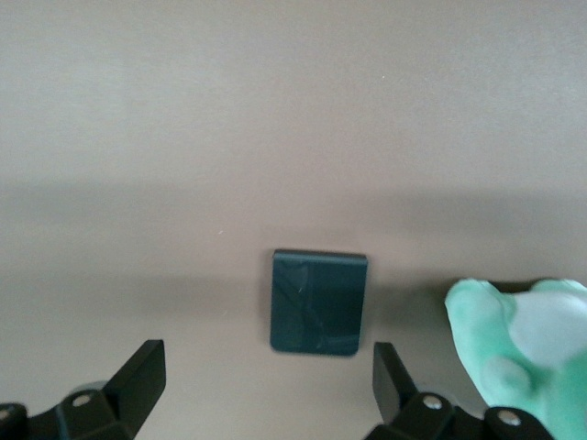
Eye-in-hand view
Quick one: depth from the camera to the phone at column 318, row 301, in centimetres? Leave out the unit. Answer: 27.7
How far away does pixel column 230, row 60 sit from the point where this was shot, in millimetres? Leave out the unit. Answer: 249
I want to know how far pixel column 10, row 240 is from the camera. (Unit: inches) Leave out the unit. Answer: 11.3
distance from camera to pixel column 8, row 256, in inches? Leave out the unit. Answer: 11.4
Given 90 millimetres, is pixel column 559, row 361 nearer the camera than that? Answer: No
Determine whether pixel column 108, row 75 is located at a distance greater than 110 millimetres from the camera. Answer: Yes
